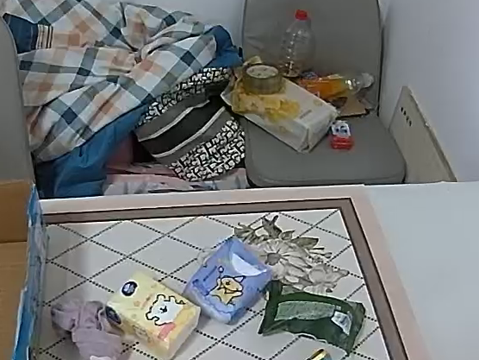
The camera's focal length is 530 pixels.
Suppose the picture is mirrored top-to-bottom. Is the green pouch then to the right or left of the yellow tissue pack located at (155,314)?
right
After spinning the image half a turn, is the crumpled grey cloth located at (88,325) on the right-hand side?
yes
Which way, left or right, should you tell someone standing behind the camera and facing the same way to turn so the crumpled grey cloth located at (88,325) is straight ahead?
left
